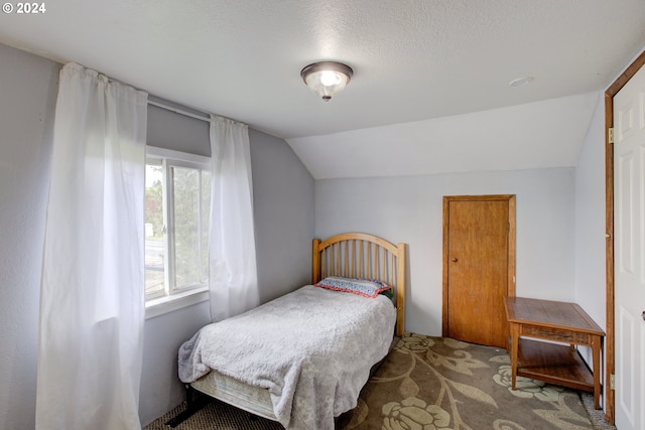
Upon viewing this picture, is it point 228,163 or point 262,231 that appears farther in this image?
point 262,231

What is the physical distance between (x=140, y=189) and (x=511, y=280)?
10.7 feet

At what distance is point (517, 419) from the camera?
2.10 metres

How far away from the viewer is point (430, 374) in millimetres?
2684

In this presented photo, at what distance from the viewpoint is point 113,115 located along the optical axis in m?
1.87

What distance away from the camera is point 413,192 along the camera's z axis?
11.6ft

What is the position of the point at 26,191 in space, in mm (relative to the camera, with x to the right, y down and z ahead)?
(-1515, -119, 1626)

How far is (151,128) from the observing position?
2193 mm

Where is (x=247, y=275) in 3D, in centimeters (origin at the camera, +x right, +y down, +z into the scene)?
(-65, 52, 275)

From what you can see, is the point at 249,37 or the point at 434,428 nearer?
the point at 249,37

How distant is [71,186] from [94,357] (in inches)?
37.5

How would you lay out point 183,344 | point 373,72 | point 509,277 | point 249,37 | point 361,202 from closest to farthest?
point 249,37, point 373,72, point 183,344, point 509,277, point 361,202

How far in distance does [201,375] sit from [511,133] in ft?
9.98

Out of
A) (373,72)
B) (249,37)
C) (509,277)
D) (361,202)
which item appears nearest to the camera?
(249,37)

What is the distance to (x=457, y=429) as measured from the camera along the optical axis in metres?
2.01

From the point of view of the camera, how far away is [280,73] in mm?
1809

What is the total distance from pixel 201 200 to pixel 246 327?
1.05m

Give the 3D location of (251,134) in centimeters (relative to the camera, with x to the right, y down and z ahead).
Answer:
(-68, -77, 304)

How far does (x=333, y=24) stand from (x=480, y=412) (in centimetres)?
254

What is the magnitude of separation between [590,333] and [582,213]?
101 centimetres

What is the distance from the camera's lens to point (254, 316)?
2523 mm

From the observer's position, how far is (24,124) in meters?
1.61
